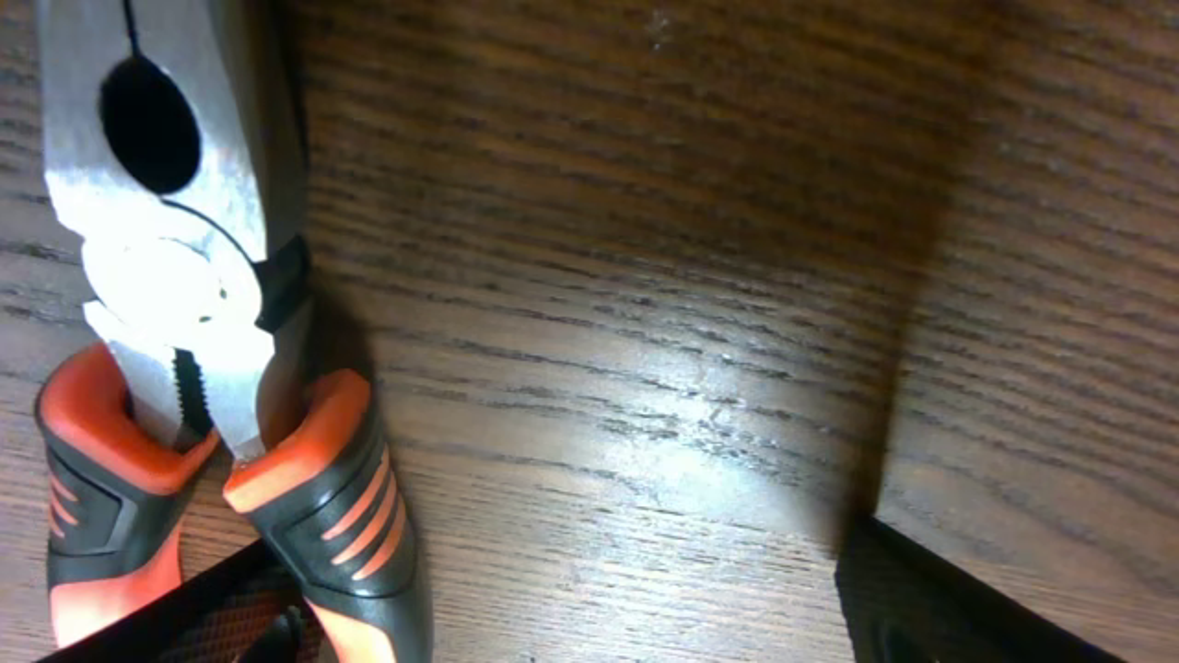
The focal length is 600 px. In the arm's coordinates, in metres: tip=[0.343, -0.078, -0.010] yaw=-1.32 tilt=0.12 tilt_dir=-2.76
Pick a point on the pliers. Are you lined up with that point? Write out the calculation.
Pliers: pixel (174, 153)
Where the gripper would land: (582, 536)
Error right in the image ≈ -0.036 m
Error up in the image ≈ 0.065 m
Image right, in the arm's axes = (cos(yaw), sin(yaw)) = (cos(-1.32), sin(-1.32)) = (0.248, -0.969)
Image up, in the arm's axes = (-sin(yaw), cos(yaw)) = (0.969, 0.248)
Move = error right × image right + error up × image up = -0.036 × (0.248, -0.969) + 0.065 × (0.969, 0.248) = (0.054, 0.051) m
Goal = tip + move = (0.343, -0.078) + (0.054, 0.051) = (0.397, -0.027) m
Length of the move = √(0.054² + 0.051²) = 0.074 m
Lined up (within 0.02 m)? 0.074 ≥ 0.02, so no
